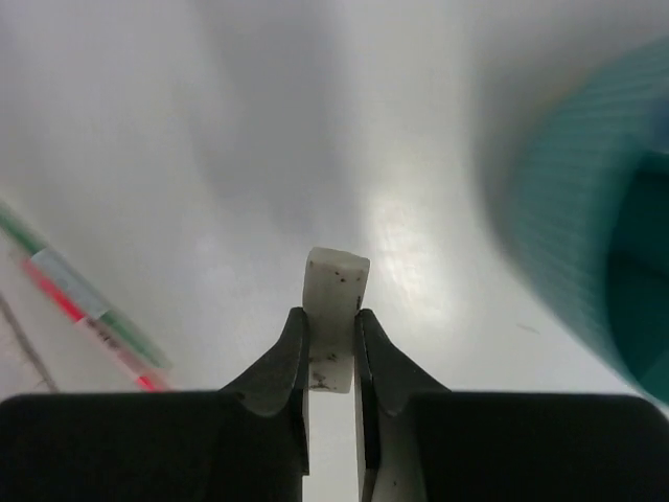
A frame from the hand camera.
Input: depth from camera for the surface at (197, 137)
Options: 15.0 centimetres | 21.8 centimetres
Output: 21.8 centimetres
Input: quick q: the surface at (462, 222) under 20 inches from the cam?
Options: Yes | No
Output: Yes
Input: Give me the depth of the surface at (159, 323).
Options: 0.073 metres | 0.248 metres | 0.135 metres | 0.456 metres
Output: 0.248 metres
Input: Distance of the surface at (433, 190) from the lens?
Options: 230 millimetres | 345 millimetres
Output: 230 millimetres
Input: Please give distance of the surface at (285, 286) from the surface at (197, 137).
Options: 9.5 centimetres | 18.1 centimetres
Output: 9.5 centimetres
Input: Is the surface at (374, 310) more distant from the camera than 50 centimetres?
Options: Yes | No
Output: No
